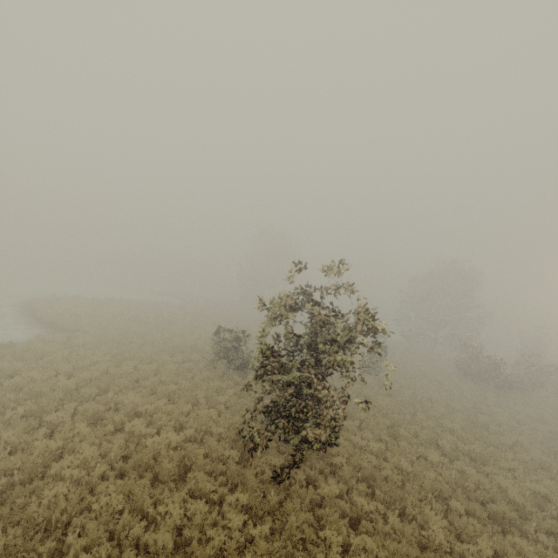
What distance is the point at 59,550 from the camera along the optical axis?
18.5 ft

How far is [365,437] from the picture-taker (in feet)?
40.3

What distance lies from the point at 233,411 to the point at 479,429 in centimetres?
1400

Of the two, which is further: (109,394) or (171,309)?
(171,309)

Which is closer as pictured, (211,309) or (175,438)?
(175,438)

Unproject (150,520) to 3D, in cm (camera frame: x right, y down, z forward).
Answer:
(-306, 575, 663)

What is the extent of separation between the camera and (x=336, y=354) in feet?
24.1

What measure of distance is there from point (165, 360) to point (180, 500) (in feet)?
35.4

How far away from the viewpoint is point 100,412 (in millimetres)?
10336

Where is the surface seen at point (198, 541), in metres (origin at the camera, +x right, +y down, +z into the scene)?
(-1.83, 5.96, 6.32)

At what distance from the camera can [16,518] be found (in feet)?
18.0

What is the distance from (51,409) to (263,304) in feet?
28.6

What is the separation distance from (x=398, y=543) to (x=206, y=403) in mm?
8790

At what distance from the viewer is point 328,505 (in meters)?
7.95

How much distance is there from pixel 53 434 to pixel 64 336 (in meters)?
11.3

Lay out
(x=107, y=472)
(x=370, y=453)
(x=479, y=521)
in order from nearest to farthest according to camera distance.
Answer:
(x=107, y=472)
(x=479, y=521)
(x=370, y=453)

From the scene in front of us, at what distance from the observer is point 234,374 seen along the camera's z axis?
640 inches

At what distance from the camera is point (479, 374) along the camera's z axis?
92.1 ft

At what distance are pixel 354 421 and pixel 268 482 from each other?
6.85 metres

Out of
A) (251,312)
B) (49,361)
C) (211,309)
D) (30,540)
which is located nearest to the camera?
(30,540)
